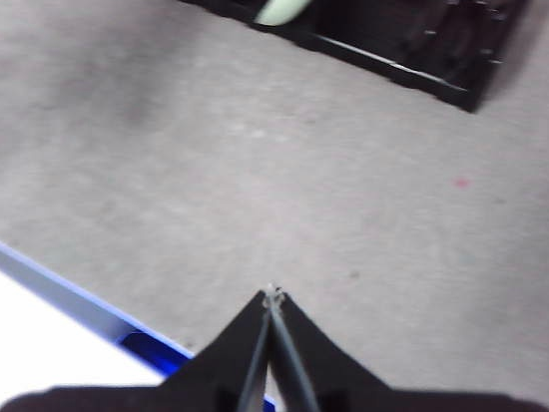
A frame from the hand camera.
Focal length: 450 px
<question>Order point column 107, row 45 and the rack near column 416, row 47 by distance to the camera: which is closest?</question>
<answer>the rack near column 416, row 47</answer>
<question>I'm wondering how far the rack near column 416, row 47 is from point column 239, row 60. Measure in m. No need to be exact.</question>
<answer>0.19 meters</answer>
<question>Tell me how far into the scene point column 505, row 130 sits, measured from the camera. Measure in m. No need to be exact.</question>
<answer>0.43 meters</answer>
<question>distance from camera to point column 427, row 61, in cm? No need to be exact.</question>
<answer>46 centimeters</answer>
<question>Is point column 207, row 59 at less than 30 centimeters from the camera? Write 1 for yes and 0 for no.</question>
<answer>0</answer>
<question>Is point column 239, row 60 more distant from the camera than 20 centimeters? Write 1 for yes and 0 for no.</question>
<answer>1</answer>
